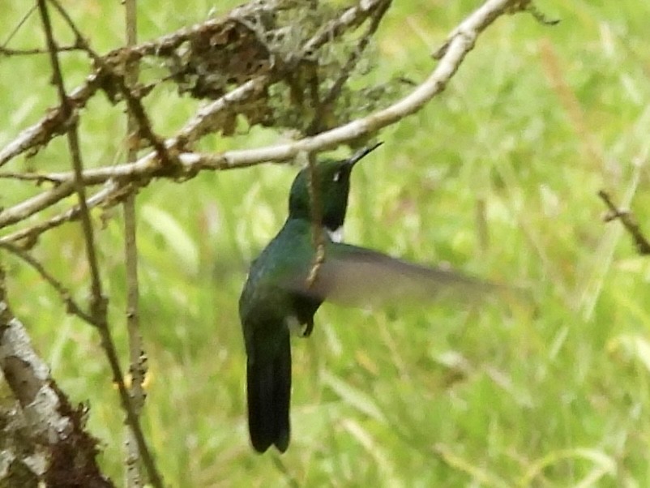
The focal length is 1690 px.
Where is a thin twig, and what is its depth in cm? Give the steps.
Position in the image: (316, 220)
Endpoints: (313, 154), (313, 284)
Apparent size = 284 − 154 = 130 px
Real size ≈ 3.5 cm
Distance from the camera = focal length × real size / apparent size = 1690 × 3.5 / 130 = 45.5 cm
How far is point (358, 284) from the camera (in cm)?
52.2
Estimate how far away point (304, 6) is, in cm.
51.6
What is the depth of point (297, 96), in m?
0.509
